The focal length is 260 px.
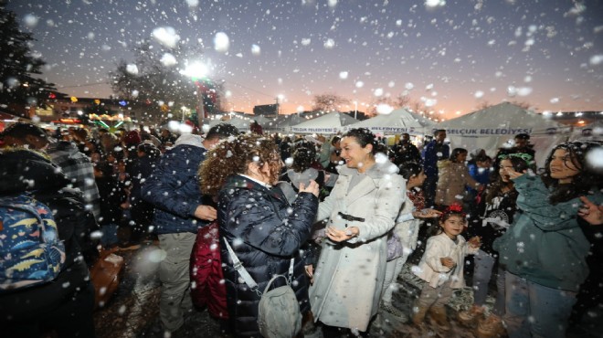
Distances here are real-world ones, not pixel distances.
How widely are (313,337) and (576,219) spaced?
2909 mm

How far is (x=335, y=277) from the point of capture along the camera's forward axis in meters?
2.79

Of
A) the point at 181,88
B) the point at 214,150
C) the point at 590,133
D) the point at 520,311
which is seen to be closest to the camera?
the point at 214,150

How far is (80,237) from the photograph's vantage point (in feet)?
6.58

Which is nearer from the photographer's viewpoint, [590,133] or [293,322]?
[293,322]

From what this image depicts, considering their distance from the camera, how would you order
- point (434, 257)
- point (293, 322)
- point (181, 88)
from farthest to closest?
point (181, 88)
point (434, 257)
point (293, 322)

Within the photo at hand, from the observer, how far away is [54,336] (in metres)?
2.61

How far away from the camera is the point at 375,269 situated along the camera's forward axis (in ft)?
8.87

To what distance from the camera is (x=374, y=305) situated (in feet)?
9.23

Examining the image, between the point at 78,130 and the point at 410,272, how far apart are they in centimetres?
719

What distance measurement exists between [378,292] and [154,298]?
3251mm

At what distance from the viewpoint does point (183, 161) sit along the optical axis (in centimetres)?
279

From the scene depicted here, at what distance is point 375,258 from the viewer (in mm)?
2699

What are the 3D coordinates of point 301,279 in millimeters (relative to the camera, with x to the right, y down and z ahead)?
(4, 900, 2098)

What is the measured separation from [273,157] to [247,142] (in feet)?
0.80

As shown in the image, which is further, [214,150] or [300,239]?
[214,150]

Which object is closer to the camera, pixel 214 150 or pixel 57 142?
pixel 214 150

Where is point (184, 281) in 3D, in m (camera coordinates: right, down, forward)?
(-1.37, 1.31, 3.01)

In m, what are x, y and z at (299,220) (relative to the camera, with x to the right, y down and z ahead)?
(-0.02, 0.37, 1.87)

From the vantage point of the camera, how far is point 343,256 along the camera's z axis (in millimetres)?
2766

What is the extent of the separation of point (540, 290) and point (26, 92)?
3475 centimetres

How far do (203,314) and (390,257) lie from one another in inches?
103

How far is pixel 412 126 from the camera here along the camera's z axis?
10430 millimetres
